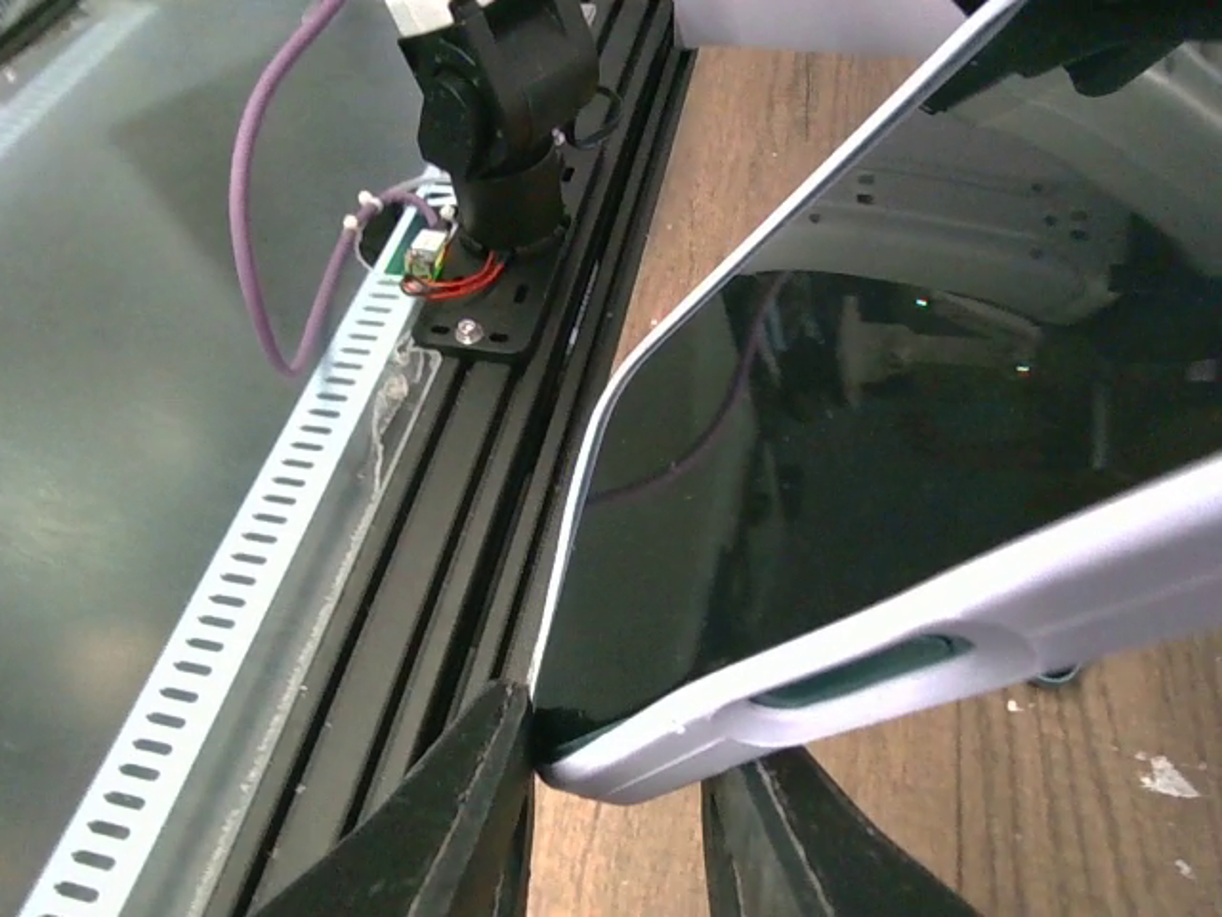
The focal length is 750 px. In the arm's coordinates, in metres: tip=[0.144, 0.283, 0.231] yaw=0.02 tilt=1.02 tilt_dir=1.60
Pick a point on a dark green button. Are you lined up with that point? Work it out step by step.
Dark green button: pixel (913, 654)
Going straight down, the gripper lands at: (619, 727)
Gap right in the image: about 0.024 m
Gap up in the image: about -0.004 m
Image right, in the arm's axes = (cos(yaw), sin(yaw)) = (cos(0.02), sin(0.02)) = (1.000, 0.020)
Image up, in the arm's axes = (-sin(yaw), cos(yaw)) = (-0.020, 1.000)
Move = gap right * image right + gap up * image up = 0.024 * (1.000, 0.020) + (-0.004) * (-0.020, 1.000) = (0.024, -0.004) m
Goal = tip + move = (0.144, 0.283) + (0.024, -0.004) = (0.168, 0.279) m
Length of the move = sqrt(0.024^2 + (-0.004)^2) = 0.024 m
Lined up (within 0.02 m)? 0.024 >= 0.02, so no
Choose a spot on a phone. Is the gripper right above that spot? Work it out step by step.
Phone: pixel (999, 486)
Going straight down, the gripper lands at: (619, 727)
Gap right in the image: about 0.029 m
Gap up in the image: about 0.005 m
Image right, in the arm's axes = (cos(yaw), sin(yaw)) = (cos(0.02), sin(0.02)) = (1.000, 0.020)
Image up, in the arm's axes = (-sin(yaw), cos(yaw)) = (-0.020, 1.000)
Move = gap right * image right + gap up * image up = 0.029 * (1.000, 0.020) + 0.005 * (-0.020, 1.000) = (0.029, 0.006) m
Goal = tip + move = (0.144, 0.283) + (0.029, 0.006) = (0.173, 0.289) m
Length of the move = sqrt(0.029^2 + 0.006^2) = 0.030 m
Lined up (within 0.02 m)? 0.030 >= 0.02, so no
